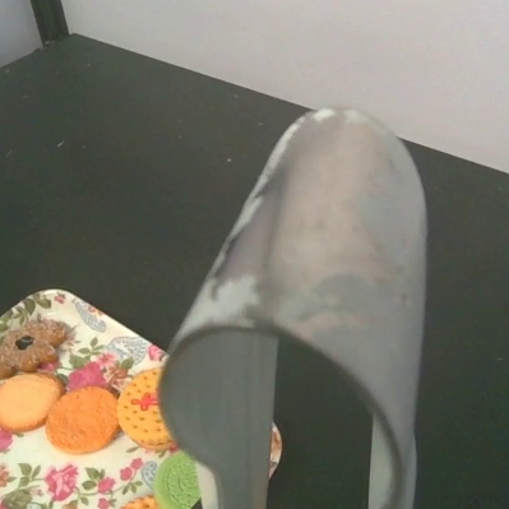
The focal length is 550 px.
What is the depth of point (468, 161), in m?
0.547
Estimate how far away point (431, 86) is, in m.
0.557
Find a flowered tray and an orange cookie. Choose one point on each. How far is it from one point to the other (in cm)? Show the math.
Flowered tray: pixel (13, 482), depth ≈ 30.1 cm
Orange cookie: pixel (81, 420), depth ≈ 32.1 cm
Difference across the image ≈ 4.1 cm
Depth difference = 32.1 - 30.1 = 2.0 cm
Straight-line distance = √(difference across the image² + depth difference²) = √(4.1² + 2.0²) = 4.6 cm
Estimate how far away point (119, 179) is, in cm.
51.3
